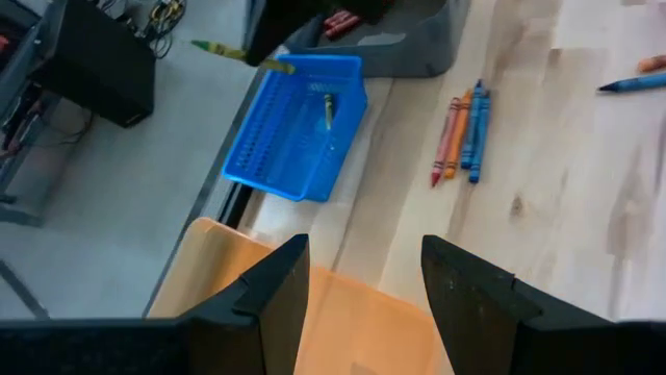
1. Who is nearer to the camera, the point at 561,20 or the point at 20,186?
point at 561,20
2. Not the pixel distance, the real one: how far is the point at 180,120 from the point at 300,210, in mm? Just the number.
1882
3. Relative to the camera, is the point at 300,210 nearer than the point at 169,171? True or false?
True
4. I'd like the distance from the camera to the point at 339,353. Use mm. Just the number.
291
